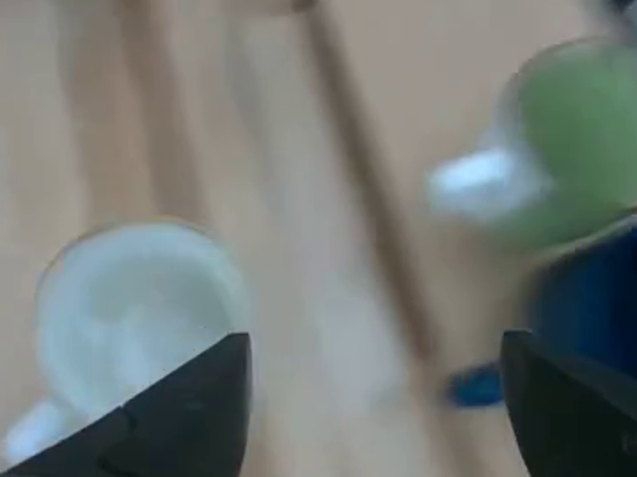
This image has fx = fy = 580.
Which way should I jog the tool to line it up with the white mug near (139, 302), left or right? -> left
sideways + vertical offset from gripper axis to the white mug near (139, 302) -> 9.1 cm left and 5.5 cm down
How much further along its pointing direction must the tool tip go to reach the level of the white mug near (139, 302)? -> 13.5 cm
